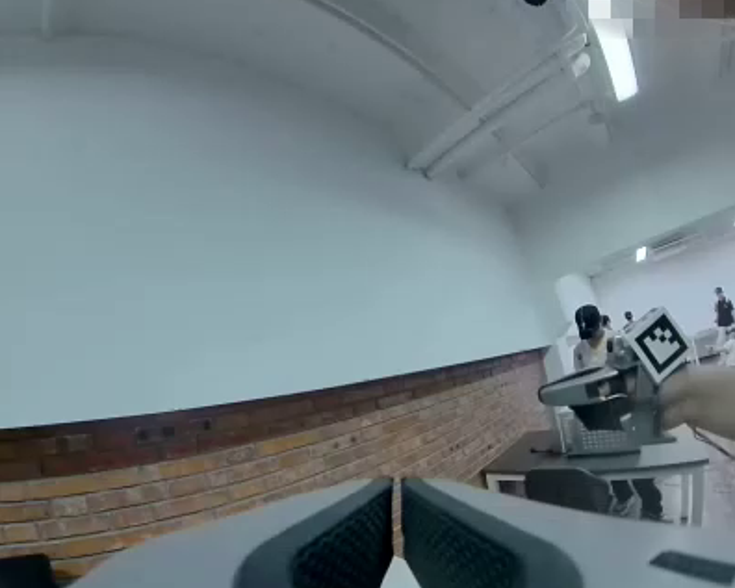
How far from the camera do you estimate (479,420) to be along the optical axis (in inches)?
62.77

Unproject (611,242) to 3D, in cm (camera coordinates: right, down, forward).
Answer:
(246.2, -63.2, 231.8)

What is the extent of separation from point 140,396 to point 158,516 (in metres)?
0.379

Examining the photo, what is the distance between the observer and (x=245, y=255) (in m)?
0.936

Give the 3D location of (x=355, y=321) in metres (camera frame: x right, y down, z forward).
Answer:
(-0.049, 0.109, 1.109)

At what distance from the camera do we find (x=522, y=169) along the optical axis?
258.8cm

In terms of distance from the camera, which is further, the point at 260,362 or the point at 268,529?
the point at 260,362

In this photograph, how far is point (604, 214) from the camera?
7.830 ft

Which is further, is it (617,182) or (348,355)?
(617,182)

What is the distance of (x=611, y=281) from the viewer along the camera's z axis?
5.244m

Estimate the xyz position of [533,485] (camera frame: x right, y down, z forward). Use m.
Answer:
(0.865, 0.969, 1.095)

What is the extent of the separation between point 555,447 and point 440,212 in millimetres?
1764

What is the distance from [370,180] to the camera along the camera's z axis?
155.7cm

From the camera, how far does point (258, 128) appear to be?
3.927 feet

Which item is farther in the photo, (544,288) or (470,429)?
(544,288)

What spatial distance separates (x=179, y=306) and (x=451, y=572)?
0.892 metres

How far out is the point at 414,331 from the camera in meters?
1.309

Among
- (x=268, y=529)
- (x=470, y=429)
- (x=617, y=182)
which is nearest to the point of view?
(x=268, y=529)

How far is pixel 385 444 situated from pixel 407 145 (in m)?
2.030

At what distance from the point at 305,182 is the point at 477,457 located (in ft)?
5.865

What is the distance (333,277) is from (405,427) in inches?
30.60

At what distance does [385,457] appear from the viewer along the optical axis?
1.092 metres

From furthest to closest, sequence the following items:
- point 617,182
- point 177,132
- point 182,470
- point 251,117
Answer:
point 617,182
point 251,117
point 177,132
point 182,470
